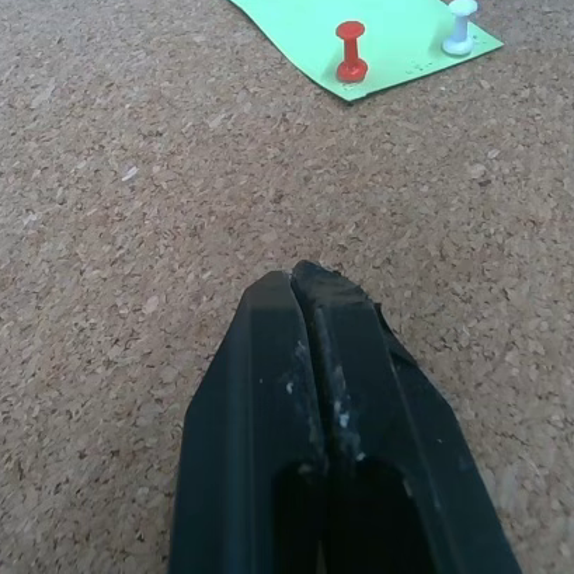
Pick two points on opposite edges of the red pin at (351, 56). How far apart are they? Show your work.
Actual size ≈ 1.4 cm
Endpoints: (350, 21), (352, 81)
Apparent size = √((352 − 350)² + (81 − 21)²) = 60 px
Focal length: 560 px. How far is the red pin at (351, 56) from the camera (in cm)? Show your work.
Depth = focal length × actual size ÷ apparent size = 560 × 1.4 ÷ 60 = 13.1 cm
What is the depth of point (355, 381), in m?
0.07
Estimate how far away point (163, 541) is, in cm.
8.3
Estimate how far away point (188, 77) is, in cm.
14.8
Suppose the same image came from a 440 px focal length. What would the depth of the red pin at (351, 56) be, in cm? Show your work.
Depth = focal length × actual size ÷ apparent size = 440 × 1.4 ÷ 60 = 10.3 cm
